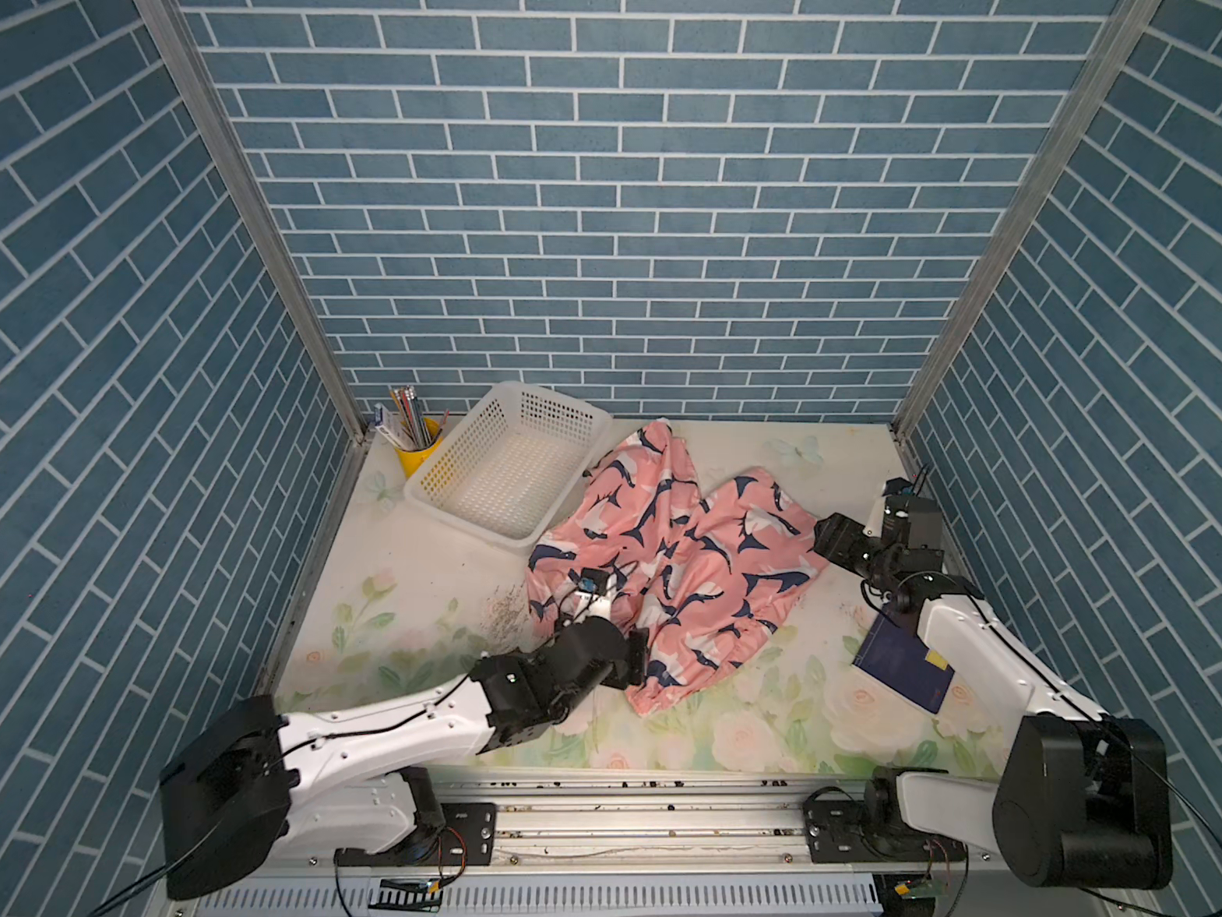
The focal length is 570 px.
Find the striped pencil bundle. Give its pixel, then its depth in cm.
(419, 432), 106.9 cm
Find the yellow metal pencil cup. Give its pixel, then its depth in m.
(410, 460), 1.054 m
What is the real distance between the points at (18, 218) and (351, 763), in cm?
59.5
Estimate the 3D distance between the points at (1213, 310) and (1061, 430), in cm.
23.7
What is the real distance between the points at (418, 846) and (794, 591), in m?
0.649
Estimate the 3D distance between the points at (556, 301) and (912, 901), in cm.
102.2
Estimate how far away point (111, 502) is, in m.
0.643
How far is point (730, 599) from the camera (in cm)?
94.1
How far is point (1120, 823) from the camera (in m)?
0.426
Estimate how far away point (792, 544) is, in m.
1.023
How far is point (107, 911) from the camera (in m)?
0.364
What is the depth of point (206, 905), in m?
0.705
